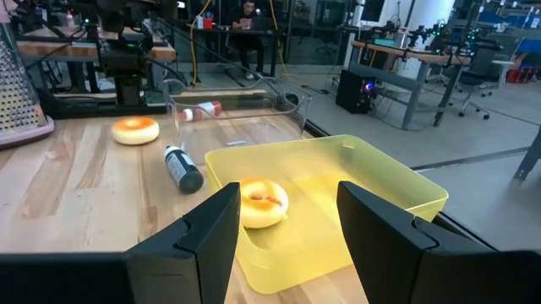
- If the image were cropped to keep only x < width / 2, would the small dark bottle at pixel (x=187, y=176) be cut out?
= no
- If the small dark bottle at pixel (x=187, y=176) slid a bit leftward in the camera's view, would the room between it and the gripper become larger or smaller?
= larger
